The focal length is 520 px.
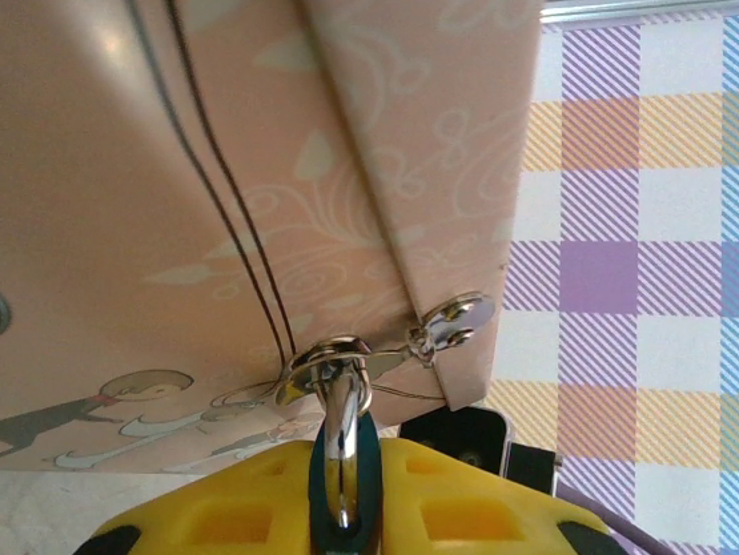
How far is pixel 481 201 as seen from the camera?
6.9 cm

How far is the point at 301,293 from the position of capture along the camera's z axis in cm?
7.6

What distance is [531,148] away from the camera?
26.53 inches

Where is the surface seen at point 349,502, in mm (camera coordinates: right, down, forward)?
(-3, 30, 71)

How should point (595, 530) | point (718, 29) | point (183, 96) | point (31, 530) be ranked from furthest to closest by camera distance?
point (718, 29)
point (31, 530)
point (595, 530)
point (183, 96)

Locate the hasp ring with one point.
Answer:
(322, 356)

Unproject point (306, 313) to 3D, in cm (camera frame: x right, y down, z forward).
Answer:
(-1.0, 0.6, 8.2)

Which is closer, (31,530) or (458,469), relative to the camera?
(458,469)

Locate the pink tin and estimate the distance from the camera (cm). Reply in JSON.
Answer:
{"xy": [123, 149], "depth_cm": 4.3}

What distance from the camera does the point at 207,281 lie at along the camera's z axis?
0.215ft

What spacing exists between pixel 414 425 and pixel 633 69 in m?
0.626

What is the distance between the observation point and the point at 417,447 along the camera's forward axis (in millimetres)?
86

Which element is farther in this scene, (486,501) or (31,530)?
(31,530)

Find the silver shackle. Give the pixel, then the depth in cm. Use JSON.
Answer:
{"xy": [345, 449], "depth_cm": 7.3}

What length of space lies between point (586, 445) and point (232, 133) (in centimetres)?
70.2

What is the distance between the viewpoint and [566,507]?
0.223 feet

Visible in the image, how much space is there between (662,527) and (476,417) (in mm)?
580

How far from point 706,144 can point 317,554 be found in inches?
28.64

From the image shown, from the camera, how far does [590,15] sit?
661 millimetres

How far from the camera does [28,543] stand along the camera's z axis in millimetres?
175
